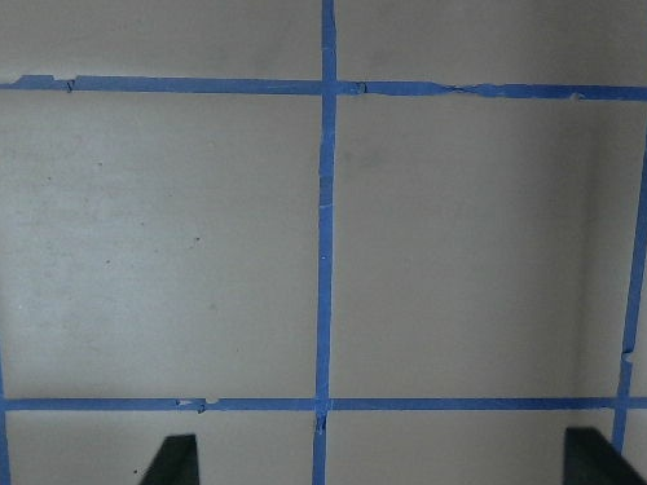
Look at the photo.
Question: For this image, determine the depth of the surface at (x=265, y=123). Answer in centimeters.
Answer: About 42.4 cm.

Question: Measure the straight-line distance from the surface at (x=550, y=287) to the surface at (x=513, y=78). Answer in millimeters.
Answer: Close to 159 mm.

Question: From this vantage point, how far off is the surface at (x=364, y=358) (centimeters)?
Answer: 46.1 cm.

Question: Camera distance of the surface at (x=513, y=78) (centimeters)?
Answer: Its depth is about 42.1 cm.

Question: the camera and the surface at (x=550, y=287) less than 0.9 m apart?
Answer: yes

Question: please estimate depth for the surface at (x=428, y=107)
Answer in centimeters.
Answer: It's 42.4 cm away.

